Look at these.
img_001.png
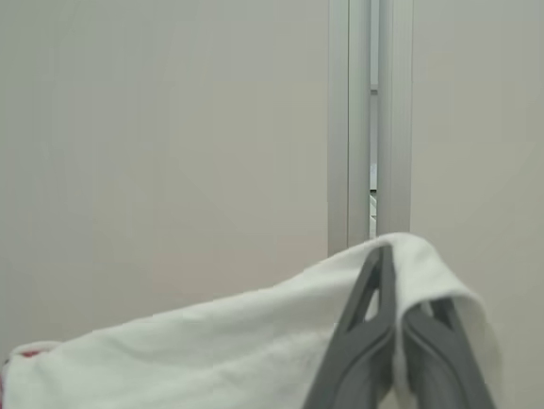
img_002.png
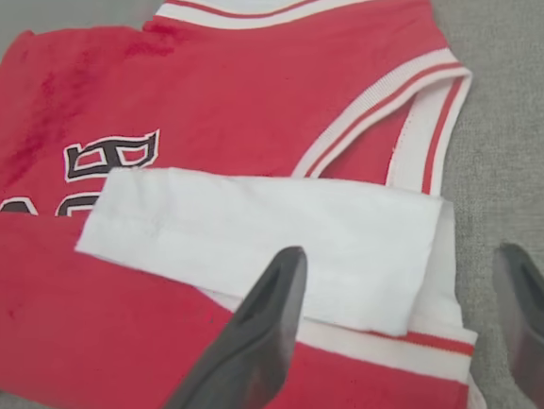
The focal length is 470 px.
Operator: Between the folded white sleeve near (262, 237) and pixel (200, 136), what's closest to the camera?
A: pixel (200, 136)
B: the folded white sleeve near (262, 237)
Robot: B
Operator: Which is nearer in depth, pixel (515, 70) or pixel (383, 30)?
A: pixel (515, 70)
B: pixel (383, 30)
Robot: A
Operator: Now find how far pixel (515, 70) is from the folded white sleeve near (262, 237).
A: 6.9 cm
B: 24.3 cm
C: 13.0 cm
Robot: C
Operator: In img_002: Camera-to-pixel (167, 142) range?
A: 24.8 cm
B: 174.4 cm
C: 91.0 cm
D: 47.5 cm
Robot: A
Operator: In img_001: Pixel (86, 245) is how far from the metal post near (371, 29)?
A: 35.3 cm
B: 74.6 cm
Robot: A
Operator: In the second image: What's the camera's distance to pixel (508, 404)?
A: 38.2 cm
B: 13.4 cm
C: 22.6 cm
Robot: B
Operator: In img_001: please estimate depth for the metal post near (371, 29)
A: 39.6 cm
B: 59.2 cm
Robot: A
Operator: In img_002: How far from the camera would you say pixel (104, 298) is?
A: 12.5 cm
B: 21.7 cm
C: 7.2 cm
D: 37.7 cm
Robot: B
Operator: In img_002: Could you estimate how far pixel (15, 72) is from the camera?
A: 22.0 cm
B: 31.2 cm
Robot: B
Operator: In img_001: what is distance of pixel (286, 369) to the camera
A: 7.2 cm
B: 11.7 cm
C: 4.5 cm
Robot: B
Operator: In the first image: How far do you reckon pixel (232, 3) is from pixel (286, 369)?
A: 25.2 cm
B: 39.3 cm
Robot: B
